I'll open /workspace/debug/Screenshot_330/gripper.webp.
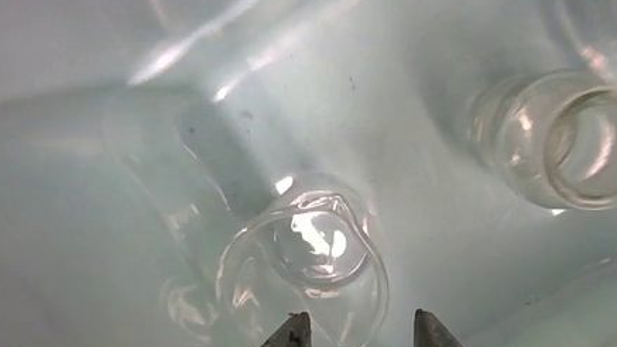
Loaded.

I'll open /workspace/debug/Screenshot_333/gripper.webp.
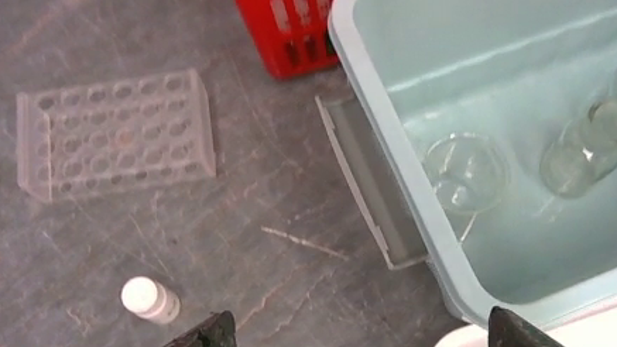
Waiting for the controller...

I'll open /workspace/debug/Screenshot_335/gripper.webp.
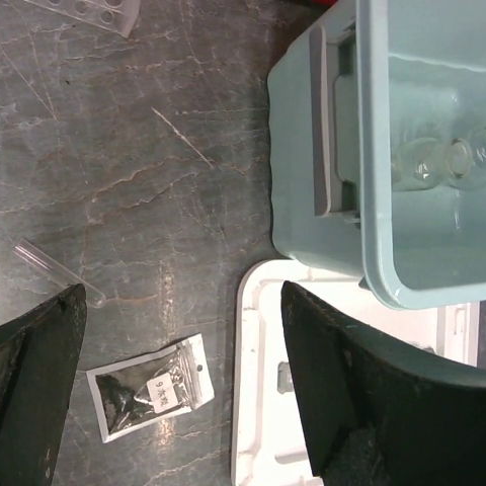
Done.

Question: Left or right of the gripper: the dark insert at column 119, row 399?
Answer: Easy: left.

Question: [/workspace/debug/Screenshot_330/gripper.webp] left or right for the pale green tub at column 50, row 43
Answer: Left for the pale green tub at column 50, row 43.

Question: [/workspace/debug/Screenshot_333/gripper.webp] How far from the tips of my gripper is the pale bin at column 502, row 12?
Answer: roughly 30.3 cm

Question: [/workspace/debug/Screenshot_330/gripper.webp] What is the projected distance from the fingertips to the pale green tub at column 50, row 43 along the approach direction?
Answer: 4.3 cm from the fingertips.

